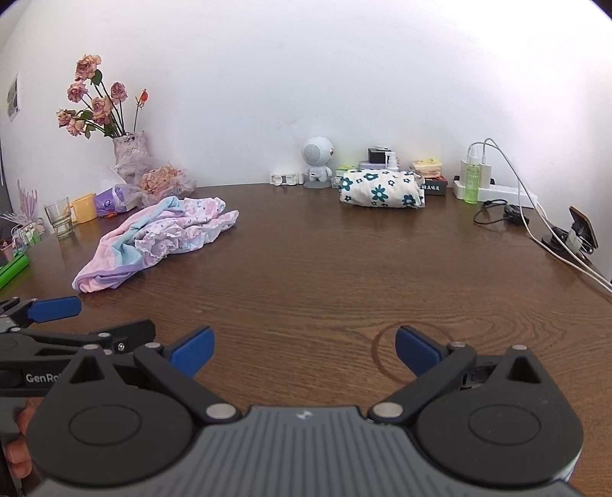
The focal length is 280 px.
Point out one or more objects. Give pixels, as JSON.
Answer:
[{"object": "phone stand", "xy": [578, 233]}]

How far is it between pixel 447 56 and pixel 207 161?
78.3 cm

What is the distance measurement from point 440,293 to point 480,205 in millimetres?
380

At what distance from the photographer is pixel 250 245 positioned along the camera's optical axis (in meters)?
0.44

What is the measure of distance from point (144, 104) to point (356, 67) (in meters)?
0.75

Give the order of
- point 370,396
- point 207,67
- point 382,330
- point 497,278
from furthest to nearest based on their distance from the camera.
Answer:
point 207,67 → point 497,278 → point 382,330 → point 370,396

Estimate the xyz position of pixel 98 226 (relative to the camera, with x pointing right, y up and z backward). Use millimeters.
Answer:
(-591, 92, -653)

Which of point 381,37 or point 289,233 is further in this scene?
point 381,37

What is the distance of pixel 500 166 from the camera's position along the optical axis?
608 millimetres

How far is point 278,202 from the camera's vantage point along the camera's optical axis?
24.96 inches

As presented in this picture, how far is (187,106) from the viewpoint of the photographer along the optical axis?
78.3 cm

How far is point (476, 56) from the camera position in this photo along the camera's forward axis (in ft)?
1.61

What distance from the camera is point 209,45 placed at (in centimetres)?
66.3

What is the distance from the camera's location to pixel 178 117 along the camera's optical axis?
31.84 inches

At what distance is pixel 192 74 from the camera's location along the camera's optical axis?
724 mm

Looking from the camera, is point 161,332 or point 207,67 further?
point 207,67

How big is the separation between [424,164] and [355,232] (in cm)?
34.0

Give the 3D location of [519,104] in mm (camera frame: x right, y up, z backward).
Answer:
(559, 405, -508)
